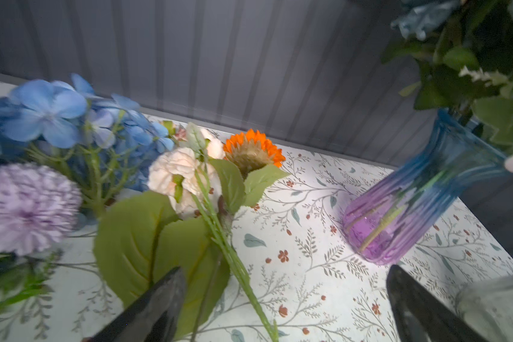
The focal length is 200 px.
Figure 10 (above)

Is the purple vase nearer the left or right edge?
Right.
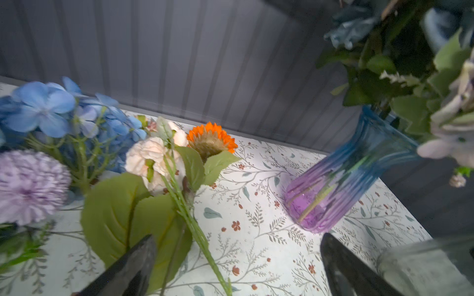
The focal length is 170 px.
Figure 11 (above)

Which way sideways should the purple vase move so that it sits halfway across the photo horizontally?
Left.
